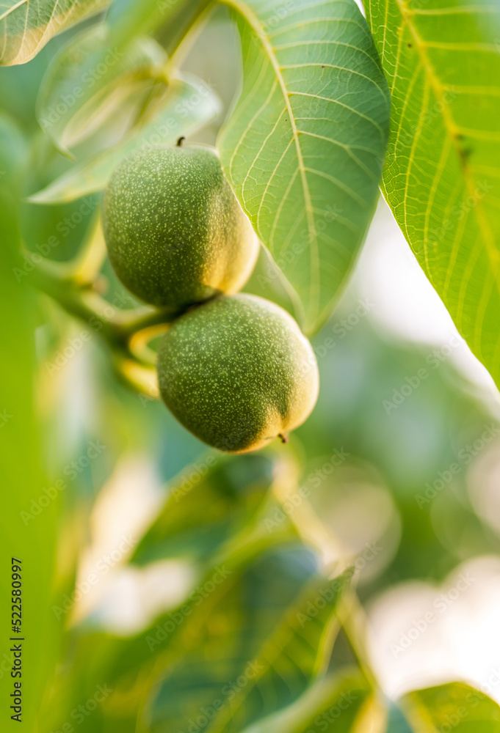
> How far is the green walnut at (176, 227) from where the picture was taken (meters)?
0.260 meters
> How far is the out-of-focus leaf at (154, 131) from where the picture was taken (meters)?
0.286 meters
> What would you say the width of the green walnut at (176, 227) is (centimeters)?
4.3 centimeters
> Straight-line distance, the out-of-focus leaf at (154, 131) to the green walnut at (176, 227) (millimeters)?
42 millimeters
